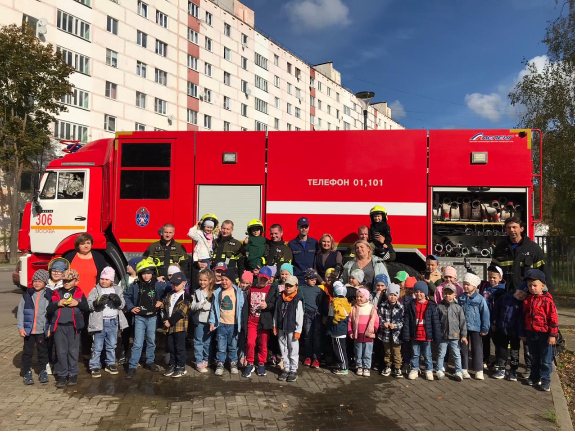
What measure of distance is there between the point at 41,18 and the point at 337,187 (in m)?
26.2

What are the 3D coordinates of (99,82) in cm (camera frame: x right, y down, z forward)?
(-1283, -909, 2856)

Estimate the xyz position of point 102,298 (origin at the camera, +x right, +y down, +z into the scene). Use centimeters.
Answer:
(-236, 106, 534)

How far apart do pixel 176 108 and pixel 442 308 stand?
32.4m

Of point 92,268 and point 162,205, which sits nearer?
point 92,268

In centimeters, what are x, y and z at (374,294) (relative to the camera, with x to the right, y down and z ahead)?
(120, 110, 579)

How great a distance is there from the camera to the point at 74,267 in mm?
5803

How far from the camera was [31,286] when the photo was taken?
552 centimetres

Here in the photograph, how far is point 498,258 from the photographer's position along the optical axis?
6.06m

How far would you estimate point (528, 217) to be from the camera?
276 inches

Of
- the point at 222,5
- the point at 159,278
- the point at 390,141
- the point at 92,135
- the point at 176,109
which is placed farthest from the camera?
the point at 222,5

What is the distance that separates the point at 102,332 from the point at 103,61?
28352 mm

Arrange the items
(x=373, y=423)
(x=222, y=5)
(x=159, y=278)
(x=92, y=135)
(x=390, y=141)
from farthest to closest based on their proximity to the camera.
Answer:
(x=222, y=5) > (x=92, y=135) > (x=390, y=141) > (x=159, y=278) > (x=373, y=423)

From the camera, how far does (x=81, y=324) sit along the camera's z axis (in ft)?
17.0

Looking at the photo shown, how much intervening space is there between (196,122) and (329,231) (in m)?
31.1

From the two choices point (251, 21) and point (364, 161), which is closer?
point (364, 161)

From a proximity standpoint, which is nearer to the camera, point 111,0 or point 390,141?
point 390,141

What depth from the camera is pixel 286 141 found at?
7.57 metres

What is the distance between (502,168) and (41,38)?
1102 inches

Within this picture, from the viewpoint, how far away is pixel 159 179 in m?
7.83

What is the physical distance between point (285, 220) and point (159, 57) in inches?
1189

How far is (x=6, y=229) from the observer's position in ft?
81.7

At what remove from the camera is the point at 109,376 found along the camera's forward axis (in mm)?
5390
